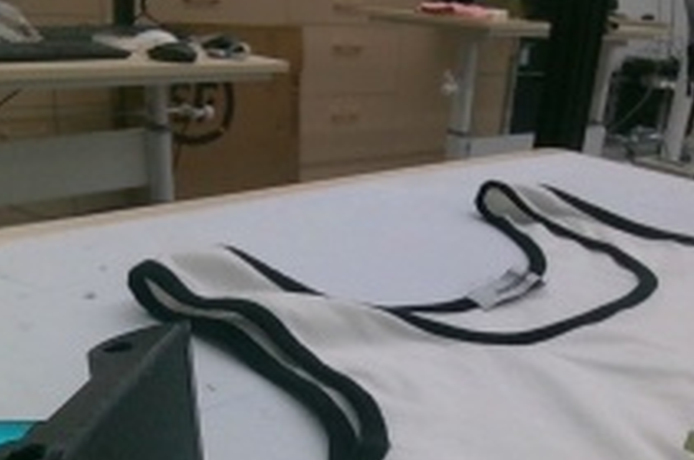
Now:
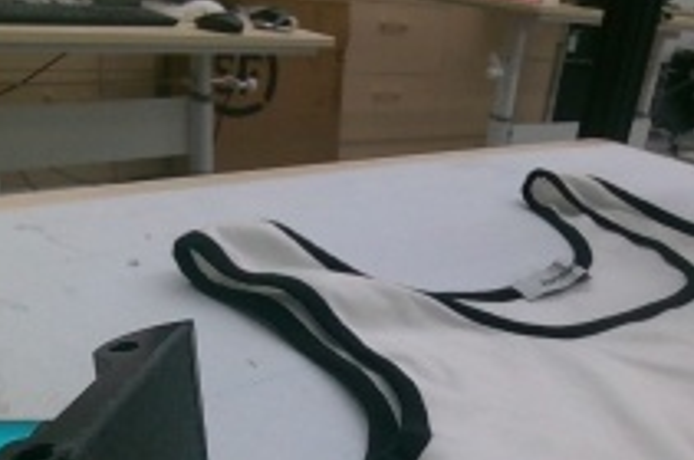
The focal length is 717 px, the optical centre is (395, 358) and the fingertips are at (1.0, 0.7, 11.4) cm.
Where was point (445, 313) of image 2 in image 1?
[401, 327]
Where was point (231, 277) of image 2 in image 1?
[188, 304]
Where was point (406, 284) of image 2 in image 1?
[361, 300]
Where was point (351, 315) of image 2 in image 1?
[307, 334]
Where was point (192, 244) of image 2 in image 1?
[147, 274]
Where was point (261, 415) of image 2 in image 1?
[221, 438]
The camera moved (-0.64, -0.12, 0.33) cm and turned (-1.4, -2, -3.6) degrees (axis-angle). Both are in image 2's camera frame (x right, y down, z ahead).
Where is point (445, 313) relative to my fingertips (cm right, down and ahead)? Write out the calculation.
Same point in image 1: (401, 327)
Lens distortion: small
Without the rotation = (401, 327) rotated by (1.4, 2, 3.6) degrees = (429, 311)
Parallax in x = 429 − 445 = -16 px
Pixels from centre = 429 − 395 = 34 px
Depth = (focal length × move right − pixels from centre × move ahead) / parallax = (717 × (-0.64) − 34 × 0.33) / (-16) = (-458.88 − 11.22) / (-16) = -470.1 / (-16) = 29.4 cm
Right of the camera = (x − centre x) × depth / focal length = (445 − 395) × 29.4 / 717 = 2.1 cm
Down from the camera = (y − centre y) × depth / focal length = (313 − 358) × 29.4 / 717 = -1.8 cm
Offset = (right, down, depth) − fingertips = (2.1, -1.8, 29.4) − (1.0, 0.7, 11.4) = (1.1, -2.5, 18.0) cm
Is that point where the fingertips would close? no
